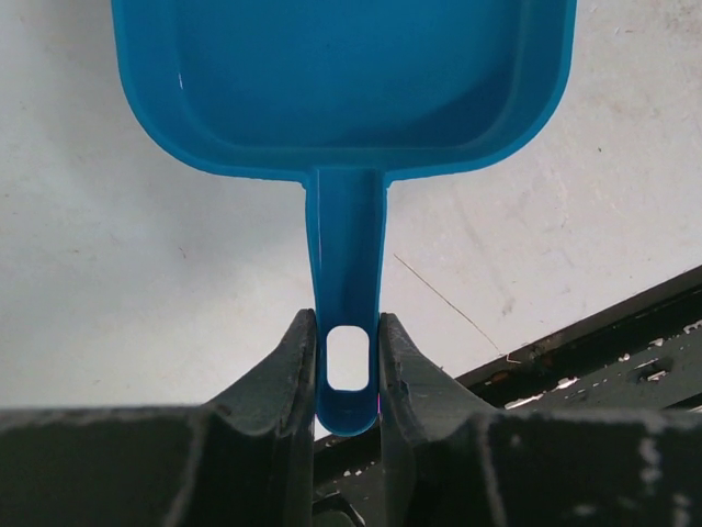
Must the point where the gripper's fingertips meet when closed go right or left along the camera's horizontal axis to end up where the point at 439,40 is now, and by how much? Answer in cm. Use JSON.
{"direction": "right", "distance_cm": 2.4}

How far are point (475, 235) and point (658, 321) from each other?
0.10 meters

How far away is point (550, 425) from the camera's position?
0.03 m

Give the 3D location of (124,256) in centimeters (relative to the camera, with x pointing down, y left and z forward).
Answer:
(-0.3, 10.4, 21.8)

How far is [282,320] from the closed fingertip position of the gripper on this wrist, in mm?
86

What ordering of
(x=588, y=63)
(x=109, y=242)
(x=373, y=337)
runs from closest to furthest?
(x=373, y=337) < (x=588, y=63) < (x=109, y=242)

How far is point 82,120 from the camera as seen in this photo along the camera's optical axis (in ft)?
0.65

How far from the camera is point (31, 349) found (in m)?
0.23

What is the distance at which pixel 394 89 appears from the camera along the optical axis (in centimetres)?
13.7

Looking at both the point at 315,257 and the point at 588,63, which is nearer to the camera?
the point at 315,257

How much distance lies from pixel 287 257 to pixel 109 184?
0.275ft

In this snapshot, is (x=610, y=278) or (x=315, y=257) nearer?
(x=315, y=257)

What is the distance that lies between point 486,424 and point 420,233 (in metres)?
0.18

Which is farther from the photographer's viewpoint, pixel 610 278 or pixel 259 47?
pixel 610 278

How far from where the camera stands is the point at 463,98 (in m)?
0.14

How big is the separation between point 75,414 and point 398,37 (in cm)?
12.8

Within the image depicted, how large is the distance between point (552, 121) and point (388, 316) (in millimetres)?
123

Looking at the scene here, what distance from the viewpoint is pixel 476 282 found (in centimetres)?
22.1

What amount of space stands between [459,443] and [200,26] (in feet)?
0.43

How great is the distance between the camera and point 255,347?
23.3 centimetres

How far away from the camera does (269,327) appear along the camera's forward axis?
229 millimetres

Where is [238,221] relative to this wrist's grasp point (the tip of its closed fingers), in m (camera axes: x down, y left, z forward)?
(-0.037, 0.052, 0.063)

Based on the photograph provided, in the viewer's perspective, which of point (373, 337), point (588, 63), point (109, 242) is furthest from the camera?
point (109, 242)

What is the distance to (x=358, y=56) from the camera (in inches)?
5.26

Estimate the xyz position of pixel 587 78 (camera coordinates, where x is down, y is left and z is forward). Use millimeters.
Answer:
(-76, -97, 191)

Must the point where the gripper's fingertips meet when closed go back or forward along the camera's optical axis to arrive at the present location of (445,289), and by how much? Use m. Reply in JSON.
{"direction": "forward", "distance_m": 0.073}

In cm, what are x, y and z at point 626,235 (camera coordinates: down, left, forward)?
(-1.3, -12.7, 21.2)
